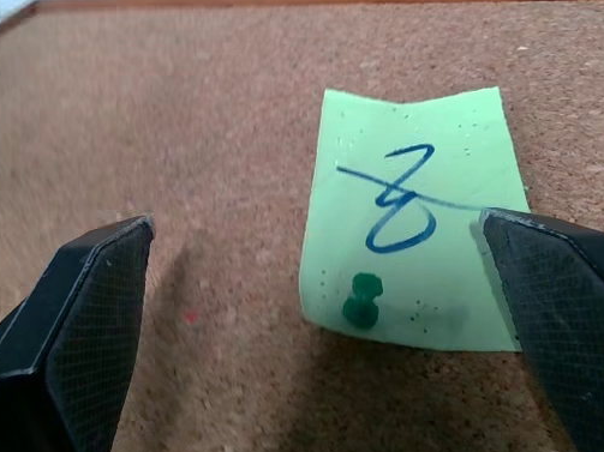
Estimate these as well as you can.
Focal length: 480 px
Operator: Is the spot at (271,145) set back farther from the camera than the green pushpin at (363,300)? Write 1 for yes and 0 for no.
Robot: 1
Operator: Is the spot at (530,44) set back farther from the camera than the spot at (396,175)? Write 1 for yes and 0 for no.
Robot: 1
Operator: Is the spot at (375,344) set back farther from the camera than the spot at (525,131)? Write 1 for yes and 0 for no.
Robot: 0
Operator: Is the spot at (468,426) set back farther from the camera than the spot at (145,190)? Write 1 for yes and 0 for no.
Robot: 0
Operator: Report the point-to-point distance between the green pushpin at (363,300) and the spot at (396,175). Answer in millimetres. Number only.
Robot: 43
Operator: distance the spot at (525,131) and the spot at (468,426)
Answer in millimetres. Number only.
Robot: 90
